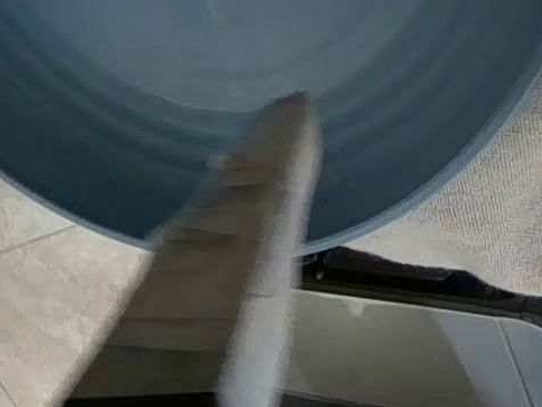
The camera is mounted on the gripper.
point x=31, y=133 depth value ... 21.3cm
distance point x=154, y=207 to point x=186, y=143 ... 1.9cm
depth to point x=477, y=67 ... 14.5cm
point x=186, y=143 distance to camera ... 20.2cm
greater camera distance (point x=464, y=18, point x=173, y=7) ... point x=173, y=7
